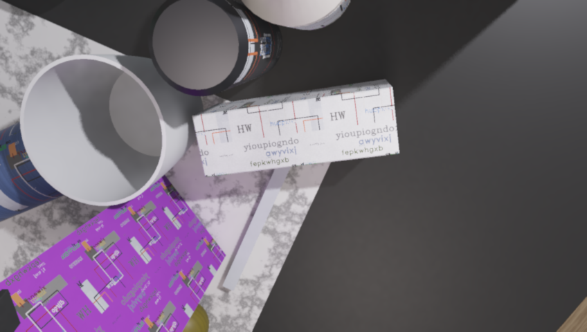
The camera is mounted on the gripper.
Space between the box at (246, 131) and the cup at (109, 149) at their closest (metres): 0.006
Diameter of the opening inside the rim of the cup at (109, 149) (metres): 0.090
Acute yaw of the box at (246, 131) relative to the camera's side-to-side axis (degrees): 9
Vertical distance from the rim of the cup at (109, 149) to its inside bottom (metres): 0.096
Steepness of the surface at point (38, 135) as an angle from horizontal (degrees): 89
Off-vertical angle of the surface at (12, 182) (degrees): 76
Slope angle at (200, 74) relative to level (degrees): 0
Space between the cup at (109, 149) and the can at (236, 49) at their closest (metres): 0.021
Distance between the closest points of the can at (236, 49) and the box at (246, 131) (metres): 0.016
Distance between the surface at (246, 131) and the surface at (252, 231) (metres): 0.111
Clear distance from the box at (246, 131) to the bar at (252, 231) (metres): 0.005
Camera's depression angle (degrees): 74
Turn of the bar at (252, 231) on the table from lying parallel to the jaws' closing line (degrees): 65
